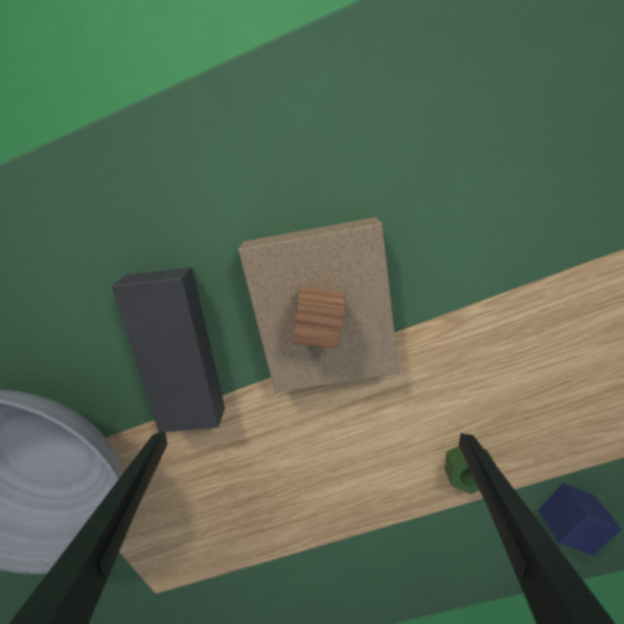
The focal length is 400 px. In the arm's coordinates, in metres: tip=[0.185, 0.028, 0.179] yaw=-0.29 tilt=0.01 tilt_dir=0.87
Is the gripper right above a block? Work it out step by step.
Block: pixel (319, 318)
Going straight down, the gripper lands at: (311, 275)
Error right in the picture ≈ 0.005 m
Error up in the picture ≈ -0.019 m
Picture right, in the arm's axes = (cos(yaw), sin(yaw)) = (cos(-0.29), sin(-0.29)) = (0.958, -0.286)
Picture up, in the arm's axes = (-sin(yaw), cos(yaw)) = (0.286, 0.958)
Move = error right × picture right + error up × picture up = 0.005 × (0.958, -0.286) + (-0.019) × (0.286, 0.958) = (-0.001, -0.020) m
Target = tip + move = (0.185, 0.028) + (-0.001, -0.020) = (0.184, 0.008) m
Distance to move = √((-0.001)² + (-0.020)²) = 0.02002 m
Lined up (within 0.02 m)? 0.02002 ≥ 0.02, so no
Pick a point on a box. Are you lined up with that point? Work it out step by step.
Box: pixel (331, 269)
Going straight down, the gripper lands at: (311, 275)
Error right in the picture ≈ 0.013 m
Error up in the picture ≈ 0.004 m
Picture right, in the arm's axes = (cos(yaw), sin(yaw)) = (cos(-0.29), sin(-0.29)) = (0.958, -0.286)
Picture up, in the arm's axes = (-sin(yaw), cos(yaw)) = (0.286, 0.958)
Move = error right × picture right + error up × picture up = 0.013 × (0.958, -0.286) + 0.004 × (0.286, 0.958) = (0.014, 0.000) m
Target = tip + move = (0.185, 0.028) + (0.014, 0.000) = (0.199, 0.028) m
Distance to move = √(0.014² + 0.000²) = 0.014 m
Lined up (within 0.02 m)? 0.014 < 0.02, so yes
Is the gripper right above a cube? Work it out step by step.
Cube: pixel (578, 519)
Going straight down, the gripper lands at: (311, 275)
Error right in the picture ≈ 0.242 m
Error up in the picture ≈ -0.228 m
Picture right, in the arm's axes = (cos(yaw), sin(yaw)) = (cos(-0.29), sin(-0.29)) = (0.958, -0.286)
Picture up, in the arm's axes = (-sin(yaw), cos(yaw)) = (0.286, 0.958)
Move = error right × picture right + error up × picture up = 0.242 × (0.958, -0.286) + (-0.228) × (0.286, 0.958) = (0.167, -0.288) m
Target = tip + move = (0.185, 0.028) + (0.167, -0.288) = (0.352, -0.260) m
Distance to move = √(0.167² + (-0.288)²) = 0.333 m
Lined up (within 0.02 m)? 0.333 ≥ 0.02, so no
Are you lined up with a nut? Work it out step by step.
Nut: pixel (456, 467)
Going straight down, the gripper lands at: (311, 275)
Error right in the picture ≈ 0.129 m
Error up in the picture ≈ -0.182 m
Picture right, in the arm's axes = (cos(yaw), sin(yaw)) = (cos(-0.29), sin(-0.29)) = (0.958, -0.286)
Picture up, in the arm's axes = (-sin(yaw), cos(yaw)) = (0.286, 0.958)
Move = error right × picture right + error up × picture up = 0.129 × (0.958, -0.286) + (-0.182) × (0.286, 0.958) = (0.072, -0.211) m
Target = tip + move = (0.185, 0.028) + (0.072, -0.211) = (0.257, -0.183) m
Distance to move = √(0.072² + (-0.211)²) = 0.223 m
Lined up (within 0.02 m)? 0.223 ≥ 0.02, so no
